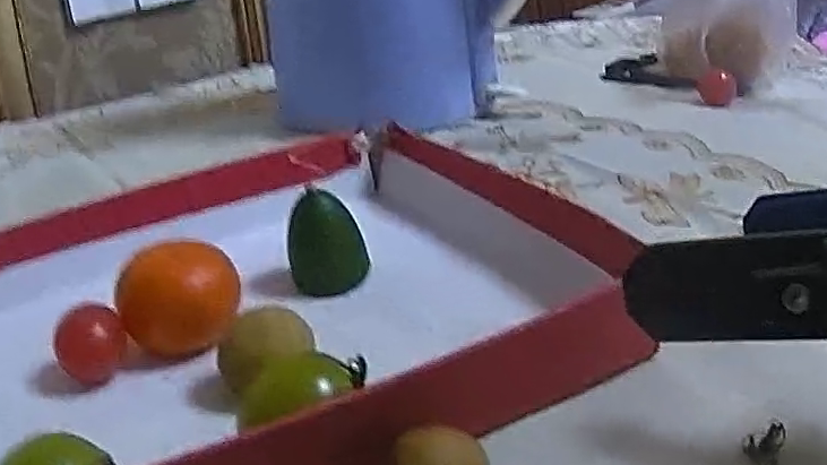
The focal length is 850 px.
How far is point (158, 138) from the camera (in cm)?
56.5
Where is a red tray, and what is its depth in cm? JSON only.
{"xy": [498, 289], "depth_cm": 31.0}
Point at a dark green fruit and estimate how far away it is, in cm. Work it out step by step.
Pixel: (328, 258)
Opposite edges: (329, 194), (329, 295)
Size in the image = 295 − 194 = 101 px
True size ≈ 3.8 cm
Distance from the camera = focal length × true size ÷ size in the image = 850 × 3.8 ÷ 101 = 32.0 cm
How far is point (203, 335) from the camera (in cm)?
28.2
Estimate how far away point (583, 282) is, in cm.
28.3
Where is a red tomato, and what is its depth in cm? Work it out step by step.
Pixel: (89, 339)
Opposite edges: (67, 373), (114, 311)
Size in the image = √((114 − 67)² + (373 − 311)²) = 78 px
True size ≈ 2.6 cm
Distance from the camera = focal length × true size ÷ size in the image = 850 × 2.6 ÷ 78 = 28.3 cm
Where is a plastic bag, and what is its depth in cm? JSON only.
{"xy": [730, 8], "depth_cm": 49.6}
